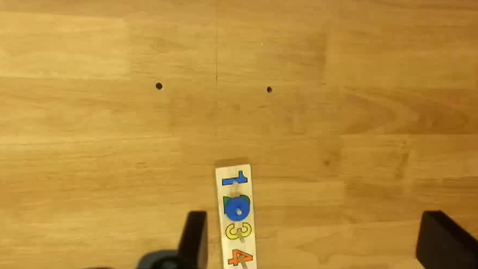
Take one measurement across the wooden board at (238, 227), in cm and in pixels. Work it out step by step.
True size ≈ 5.5 cm
Endpoints: (220, 229), (255, 227)
Size in pixels = √((255 - 220)² + (229 - 227)²) = 35 px
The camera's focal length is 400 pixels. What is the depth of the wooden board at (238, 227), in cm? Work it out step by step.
Depth = focal length · true size / size in pixels = 400 · 5.5 / 35 = 62.9 cm
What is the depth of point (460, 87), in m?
0.656
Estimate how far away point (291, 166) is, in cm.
62.3
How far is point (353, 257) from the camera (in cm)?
69.0
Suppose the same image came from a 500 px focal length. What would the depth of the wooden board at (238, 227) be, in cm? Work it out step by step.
Depth = focal length · true size / size in pixels = 500 · 5.5 / 35 = 78.6 cm
